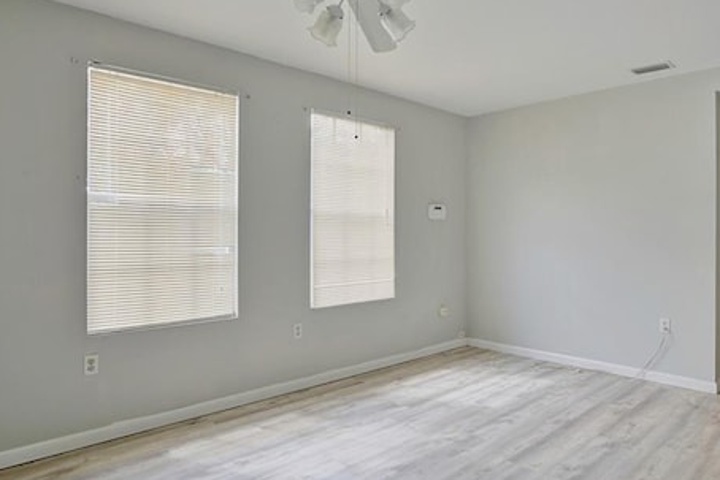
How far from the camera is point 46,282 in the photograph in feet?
9.92

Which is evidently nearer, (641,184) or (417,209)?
(641,184)

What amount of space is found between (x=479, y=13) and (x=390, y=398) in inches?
109

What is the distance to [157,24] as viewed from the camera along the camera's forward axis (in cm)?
330

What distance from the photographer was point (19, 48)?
2947 millimetres

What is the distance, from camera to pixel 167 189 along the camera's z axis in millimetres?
3430

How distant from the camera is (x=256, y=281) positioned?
3.85m

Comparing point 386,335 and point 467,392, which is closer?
point 467,392

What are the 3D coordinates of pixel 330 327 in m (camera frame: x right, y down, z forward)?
(-0.23, 0.74, 4.31)

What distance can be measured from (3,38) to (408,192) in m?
3.22

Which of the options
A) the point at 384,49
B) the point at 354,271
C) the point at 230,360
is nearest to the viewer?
the point at 384,49

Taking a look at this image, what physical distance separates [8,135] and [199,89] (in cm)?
113

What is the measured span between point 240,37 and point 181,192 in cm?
112

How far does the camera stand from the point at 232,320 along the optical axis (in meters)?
3.73

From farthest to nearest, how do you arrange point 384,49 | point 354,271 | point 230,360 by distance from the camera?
point 354,271 → point 230,360 → point 384,49

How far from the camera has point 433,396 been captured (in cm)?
382

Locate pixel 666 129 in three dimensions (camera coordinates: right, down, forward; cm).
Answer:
(259, -94, 389)

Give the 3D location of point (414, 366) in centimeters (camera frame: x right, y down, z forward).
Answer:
(53, 120, 470)

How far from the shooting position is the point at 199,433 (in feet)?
10.8

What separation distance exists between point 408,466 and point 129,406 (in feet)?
5.91

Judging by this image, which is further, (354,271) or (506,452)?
(354,271)

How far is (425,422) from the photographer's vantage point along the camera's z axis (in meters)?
3.32

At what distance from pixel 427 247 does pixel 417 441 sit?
2.43m
